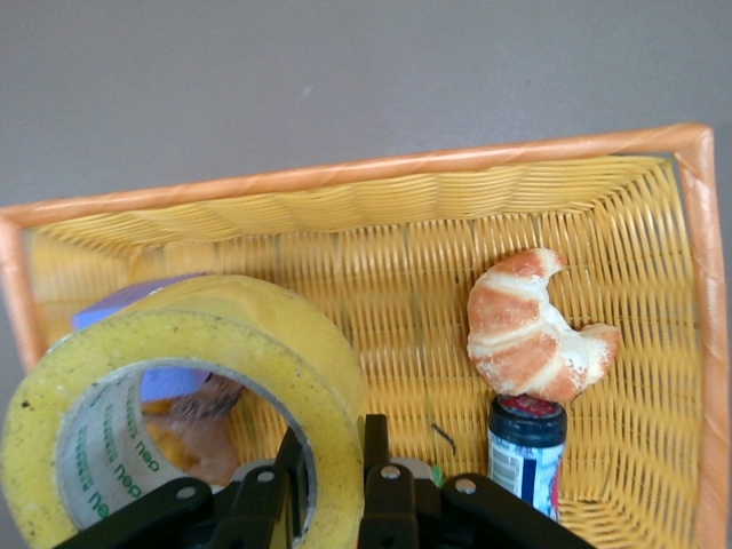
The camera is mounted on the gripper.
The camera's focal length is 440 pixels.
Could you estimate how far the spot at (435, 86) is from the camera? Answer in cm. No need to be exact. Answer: 29 centimeters
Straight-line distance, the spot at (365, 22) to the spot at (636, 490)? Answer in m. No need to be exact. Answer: 0.36 meters
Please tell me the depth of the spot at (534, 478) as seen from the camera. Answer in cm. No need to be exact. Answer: 27 centimeters
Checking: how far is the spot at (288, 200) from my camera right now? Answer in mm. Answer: 248 millimeters
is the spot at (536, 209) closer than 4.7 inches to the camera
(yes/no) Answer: no
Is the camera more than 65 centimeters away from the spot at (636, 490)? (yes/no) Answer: no
